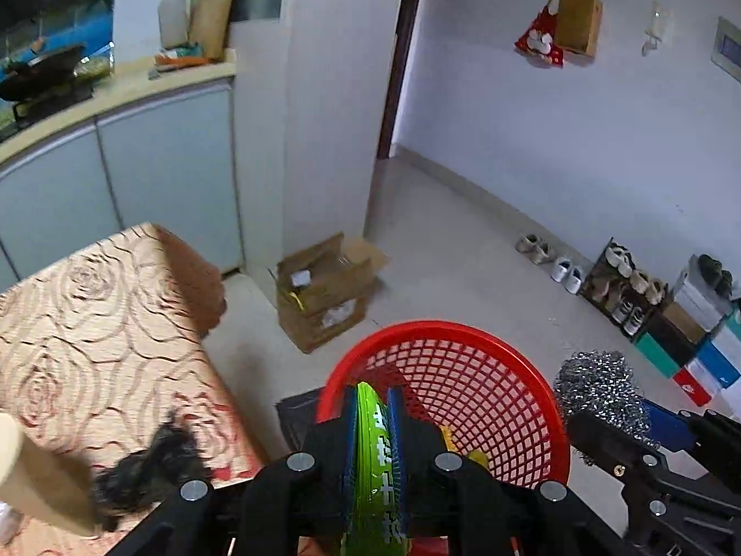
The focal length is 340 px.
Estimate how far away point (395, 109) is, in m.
1.919
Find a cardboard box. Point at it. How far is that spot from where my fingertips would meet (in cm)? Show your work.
Where the fingertips would meet: pixel (367, 403), depth ≈ 13.1 cm
Cardboard box: pixel (343, 268), depth ≈ 100.8 cm
Forward = object depth - fingertip depth = 100.8 - 13.1 = 87.7 cm
Right of the fingertips ≈ -7.5 cm
Down from the fingertips ≈ -17.4 cm
Distance = √(forward² + right² + down²) = √(87.7² + (-7.5)² + (-17.4)²) = 89.7 cm
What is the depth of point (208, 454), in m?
0.189
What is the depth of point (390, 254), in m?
1.440
